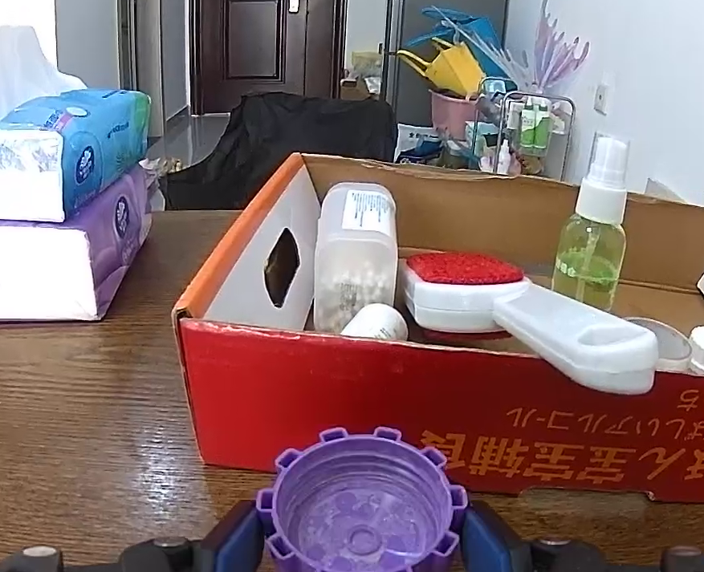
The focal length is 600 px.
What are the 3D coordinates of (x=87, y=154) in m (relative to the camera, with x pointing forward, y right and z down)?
(0.308, -0.147, -0.077)

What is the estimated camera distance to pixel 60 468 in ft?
0.735

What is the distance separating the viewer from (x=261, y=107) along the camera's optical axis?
1.622 m

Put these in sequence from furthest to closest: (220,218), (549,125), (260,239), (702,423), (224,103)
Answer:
(224,103), (549,125), (220,218), (260,239), (702,423)

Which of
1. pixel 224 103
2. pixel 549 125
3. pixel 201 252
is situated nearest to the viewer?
pixel 201 252

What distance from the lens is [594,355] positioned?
146 millimetres

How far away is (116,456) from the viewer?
0.233m

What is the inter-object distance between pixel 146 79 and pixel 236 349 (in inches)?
149.85

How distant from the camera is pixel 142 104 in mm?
387

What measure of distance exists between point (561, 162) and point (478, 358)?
1.900 m

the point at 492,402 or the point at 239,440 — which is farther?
the point at 239,440

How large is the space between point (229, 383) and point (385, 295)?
0.114 meters

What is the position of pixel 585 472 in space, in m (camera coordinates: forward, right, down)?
(0.210, 0.090, 0.070)

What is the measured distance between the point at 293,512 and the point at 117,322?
8.74 inches

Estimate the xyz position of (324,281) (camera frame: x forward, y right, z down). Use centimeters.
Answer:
(29.5, -1.3, -0.2)

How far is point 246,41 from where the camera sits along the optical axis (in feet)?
13.780

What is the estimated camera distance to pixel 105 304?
334 millimetres

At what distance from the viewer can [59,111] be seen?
1.008ft

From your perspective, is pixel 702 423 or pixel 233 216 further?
pixel 233 216

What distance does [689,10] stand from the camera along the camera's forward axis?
1.129 m

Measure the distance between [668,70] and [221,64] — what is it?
12.002 ft

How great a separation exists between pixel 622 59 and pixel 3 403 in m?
1.700

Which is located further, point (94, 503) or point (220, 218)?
point (220, 218)
